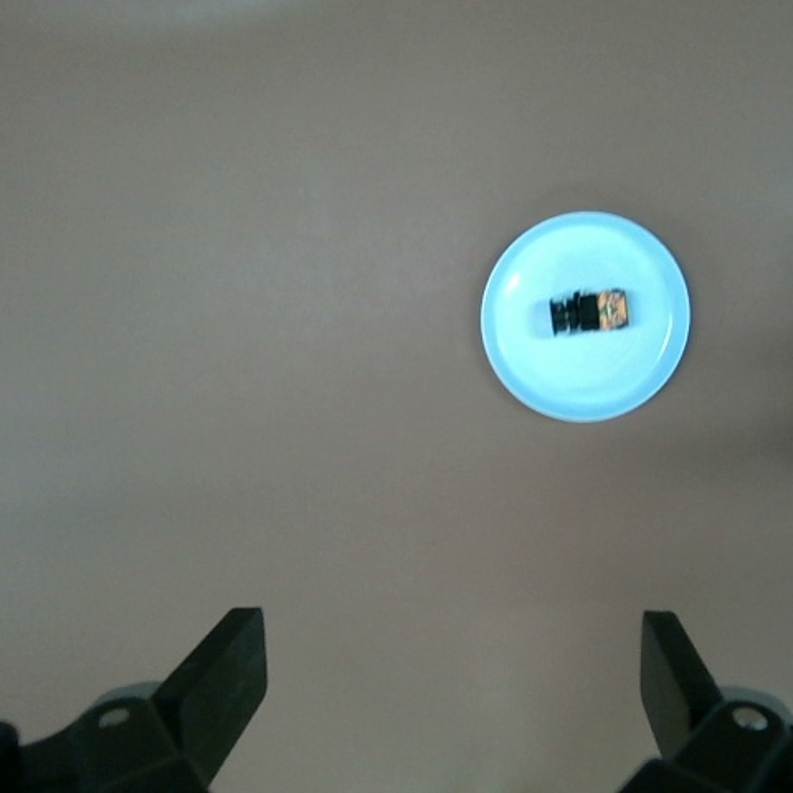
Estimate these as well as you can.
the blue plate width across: 7.3 in
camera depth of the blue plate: 23.4 in
